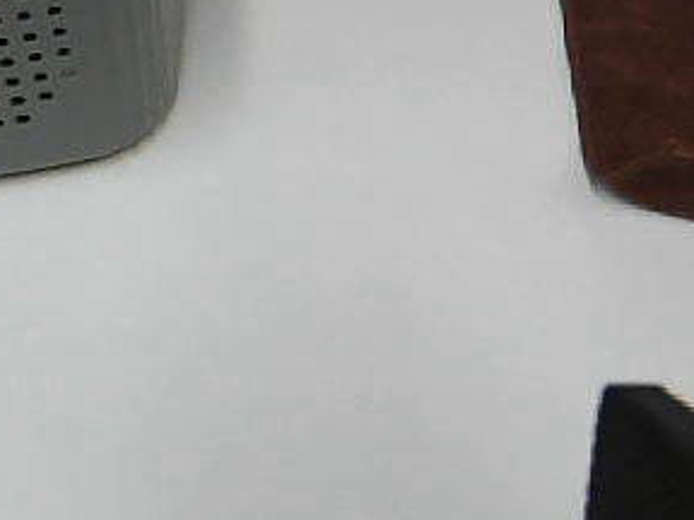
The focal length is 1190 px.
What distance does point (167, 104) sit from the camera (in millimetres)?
478

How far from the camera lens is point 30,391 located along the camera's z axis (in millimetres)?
410

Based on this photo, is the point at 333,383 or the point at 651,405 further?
the point at 333,383

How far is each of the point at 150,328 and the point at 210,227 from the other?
0.164ft

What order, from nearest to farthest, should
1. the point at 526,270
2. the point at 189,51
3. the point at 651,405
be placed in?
the point at 651,405
the point at 526,270
the point at 189,51

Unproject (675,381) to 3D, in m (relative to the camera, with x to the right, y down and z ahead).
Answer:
(0.110, 0.040, 0.420)

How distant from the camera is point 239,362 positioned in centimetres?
41.9

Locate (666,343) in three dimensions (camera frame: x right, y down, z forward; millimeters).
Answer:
(109, 28, 429)

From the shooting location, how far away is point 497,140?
48.4cm

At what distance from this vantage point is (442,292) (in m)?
0.439

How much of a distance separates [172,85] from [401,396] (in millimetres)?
162

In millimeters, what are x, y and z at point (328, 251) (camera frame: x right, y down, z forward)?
(-7, -3, 449)

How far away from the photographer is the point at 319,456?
1.307 feet

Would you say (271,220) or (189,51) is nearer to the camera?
(271,220)

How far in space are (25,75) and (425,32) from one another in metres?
0.186

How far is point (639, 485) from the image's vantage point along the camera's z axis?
0.366ft

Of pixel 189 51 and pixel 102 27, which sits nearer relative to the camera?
pixel 102 27

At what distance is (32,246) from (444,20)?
208mm

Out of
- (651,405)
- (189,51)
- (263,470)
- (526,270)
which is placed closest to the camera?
(651,405)

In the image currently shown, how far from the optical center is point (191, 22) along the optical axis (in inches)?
20.58

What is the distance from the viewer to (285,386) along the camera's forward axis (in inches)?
16.30

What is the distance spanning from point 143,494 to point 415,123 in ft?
0.624

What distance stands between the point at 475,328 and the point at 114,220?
0.143 metres
